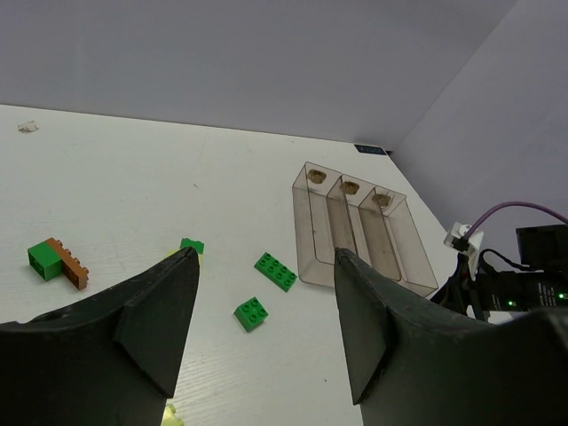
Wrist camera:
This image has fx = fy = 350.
From where the picture was taken, the dark green square lego at (x=46, y=261) is about 385 millimeters away.
The dark green square lego at (x=46, y=261) measures 28 millimeters across.
Along its longest axis, the dark green square lego at (x=46, y=261) measures 40 millimeters.
